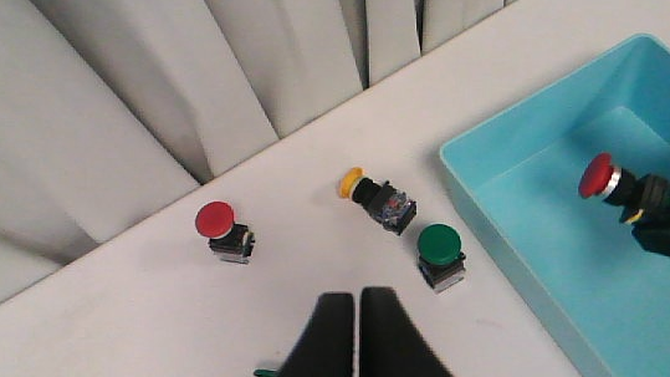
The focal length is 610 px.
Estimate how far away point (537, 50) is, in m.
0.717
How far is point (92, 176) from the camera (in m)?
0.583
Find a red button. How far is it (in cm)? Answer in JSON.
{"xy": [216, 215], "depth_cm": 58.1}
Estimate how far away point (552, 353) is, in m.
0.536
